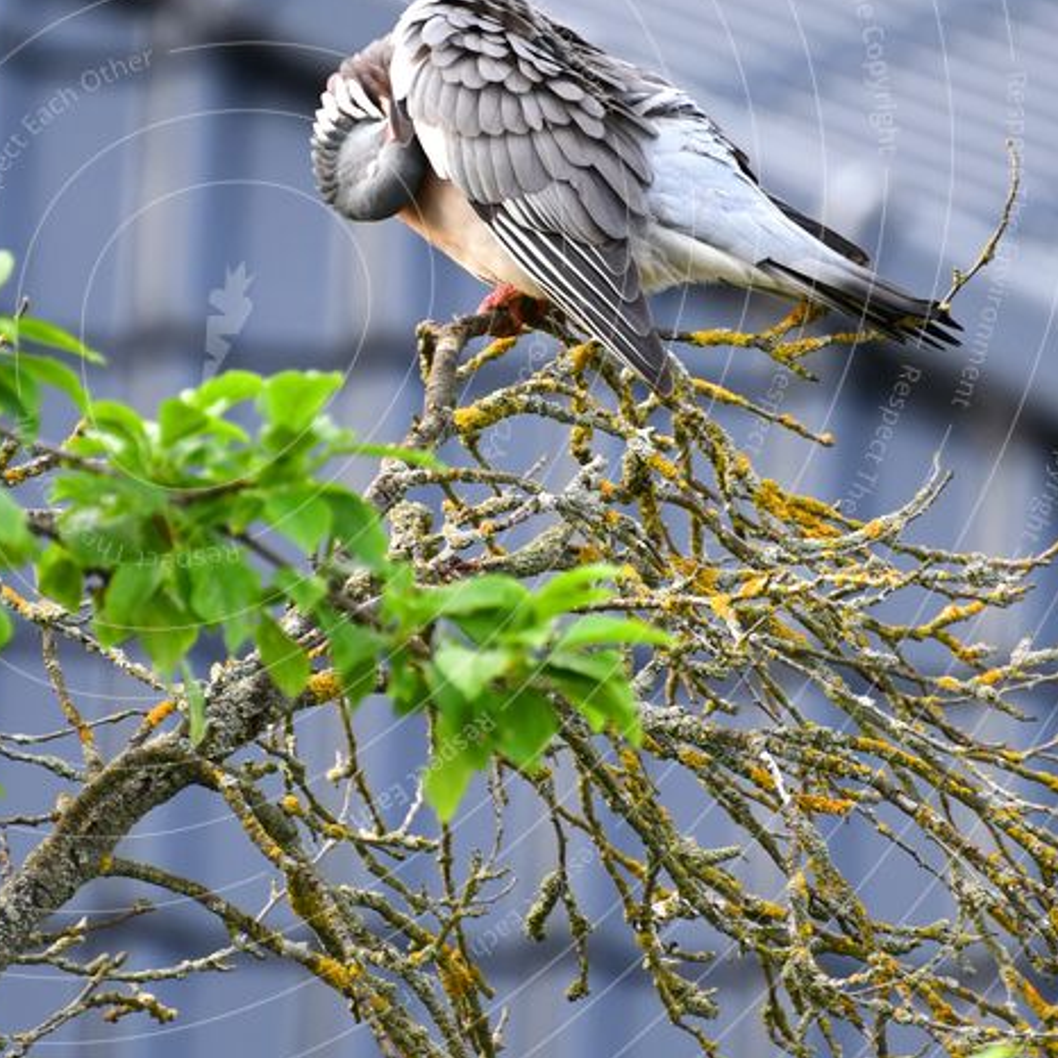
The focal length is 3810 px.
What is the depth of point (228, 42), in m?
2.40
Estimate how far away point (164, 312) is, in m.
2.32
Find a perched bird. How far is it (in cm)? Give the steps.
Position in the image: (573, 178)
Edge pixels: (332, 73), (950, 341)
Apparent span = sqrt((950 - 332)^2 + (341 - 73)^2) = 674 px
Physical span ≈ 35.2 cm
Distance from the camera = focal length * physical span / apparent span = 3810 * 35.2 / 674 = 199.0 cm
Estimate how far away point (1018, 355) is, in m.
2.63
